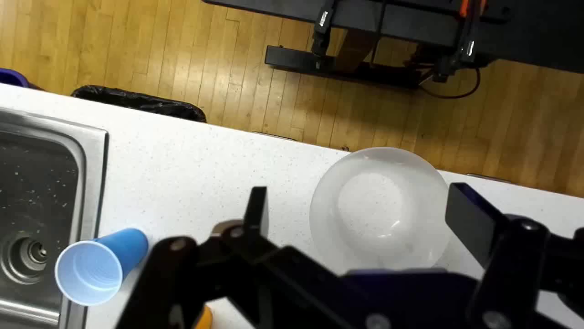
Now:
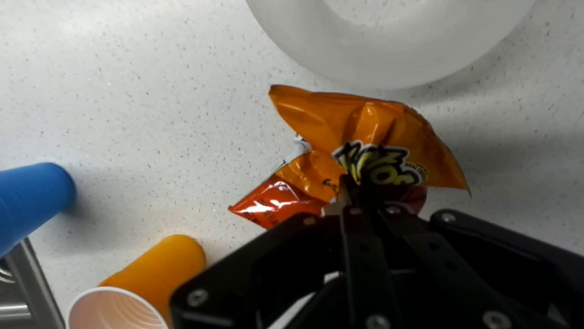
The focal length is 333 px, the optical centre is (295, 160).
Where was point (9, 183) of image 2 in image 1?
[127, 246]
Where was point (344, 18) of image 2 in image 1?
[346, 222]
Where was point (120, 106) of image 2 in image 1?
[203, 216]
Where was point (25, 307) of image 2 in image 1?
[58, 316]
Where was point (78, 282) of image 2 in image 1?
[111, 311]
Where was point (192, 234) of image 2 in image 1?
[209, 305]
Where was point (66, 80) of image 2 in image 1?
[177, 190]
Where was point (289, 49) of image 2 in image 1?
[320, 246]
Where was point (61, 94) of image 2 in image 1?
[170, 196]
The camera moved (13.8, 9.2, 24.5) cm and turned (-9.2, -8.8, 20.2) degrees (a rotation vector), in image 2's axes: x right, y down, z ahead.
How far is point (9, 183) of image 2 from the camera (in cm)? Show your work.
Same point in image 1: (127, 246)
Lens distortion: small
Without the rotation = (127, 246) rotated by (9.2, 8.8, -20.2) degrees = (218, 228)
Disparity in x = 218 - 9 = 209 px
Pixels from centre = 218 - 295 = -77 px
Depth = (focal length × move right - pixels from centre × move ahead) / disparity = (333 × 13.8 - (-77) × 24.5) / 209 = (4595.4 - (-1886.5)) / 209 = 6481.9 / 209 = 31.0 cm
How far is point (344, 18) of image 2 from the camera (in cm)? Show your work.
Same point in image 1: (346, 222)
Lens distortion: small
Without the rotation = (346, 222) rotated by (9.2, 8.8, -20.2) degrees = (408, 139)
Disparity in y = 139 - 18 = 121 px
Pixels from centre = 139 - 160 = -21 px
Depth = (focal length × move down - pixels from centre × move ahead) / disparity = (333 × 9.2 - (-21) × 24.5) / 121 = (3063.6 - (-514.5)) / 121 = 3578.1 / 121 = 29.6 cm
